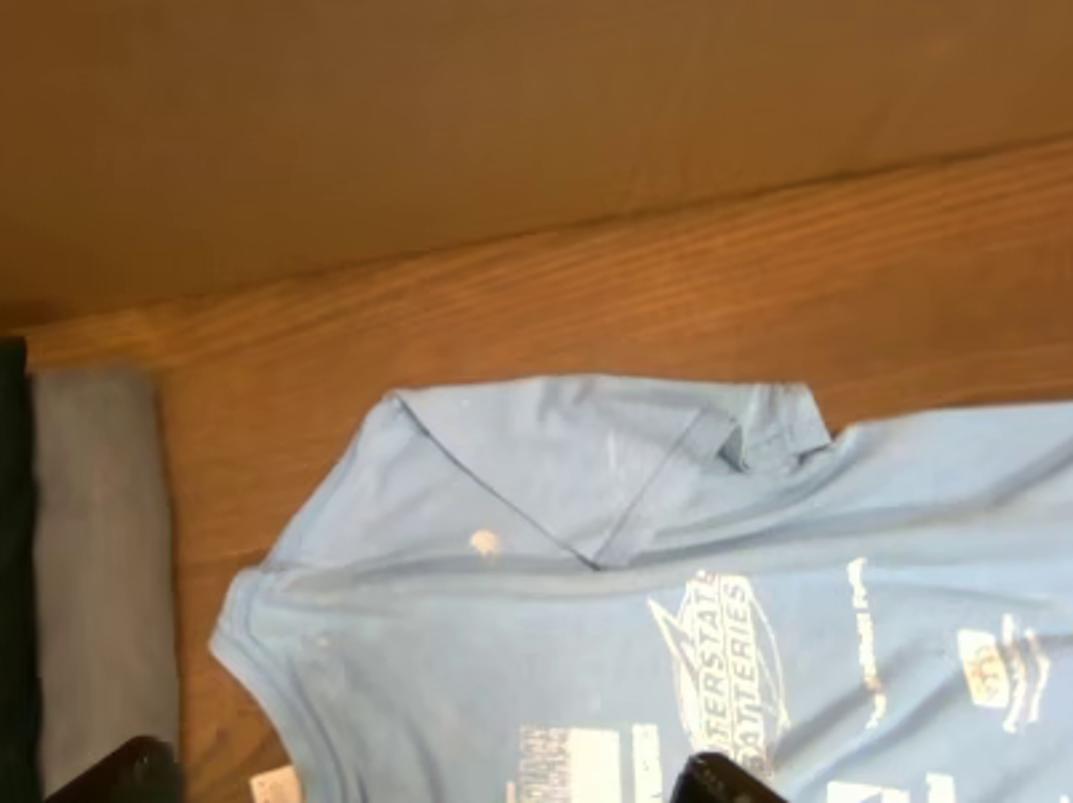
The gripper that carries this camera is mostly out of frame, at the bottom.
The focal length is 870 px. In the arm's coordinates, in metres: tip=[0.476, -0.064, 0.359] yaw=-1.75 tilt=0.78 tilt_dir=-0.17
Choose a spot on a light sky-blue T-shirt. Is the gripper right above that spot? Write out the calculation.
Light sky-blue T-shirt: at (604, 577)
Spot straight below the gripper: (431, 775)
Error right in the picture ~ 0.093 m
Error up in the picture ~ 0.102 m
Picture right, in the arm's axes = (cos(yaw), sin(yaw)) = (cos(-1.75), sin(-1.75)) = (-0.178, -0.984)
Picture up, in the arm's axes = (-sin(yaw), cos(yaw)) = (0.984, -0.178)
Move = error right * picture right + error up * picture up = 0.093 * (-0.178, -0.984) + 0.102 * (0.984, -0.178) = (0.084, -0.110) m
New position = tip + move = (0.476, -0.064) + (0.084, -0.110) = (0.560, -0.174) m
Length of the move = sqrt(0.084**2 + (-0.110)**2) = 0.138 m
Lined up (within 0.02 m)? 0.138 >= 0.02, so no
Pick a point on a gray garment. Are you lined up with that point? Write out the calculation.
Gray garment: at (100, 550)
Spot straight below the gripper: (431, 775)
Error right in the picture ~ -0.163 m
Error up in the picture ~ 0.101 m
Picture right, in the arm's axes = (cos(yaw), sin(yaw)) = (cos(-1.75), sin(-1.75)) = (-0.178, -0.984)
Picture up, in the arm's axes = (-sin(yaw), cos(yaw)) = (0.984, -0.178)
Move = error right * picture right + error up * picture up = -0.163 * (-0.178, -0.984) + 0.101 * (0.984, -0.178) = (0.128, 0.142) m
New position = tip + move = (0.476, -0.064) + (0.128, 0.142) = (0.604, 0.078) m
Length of the move = sqrt(0.128**2 + 0.142**2) = 0.191 m
Lined up (within 0.02 m)? 0.191 >= 0.02, so no
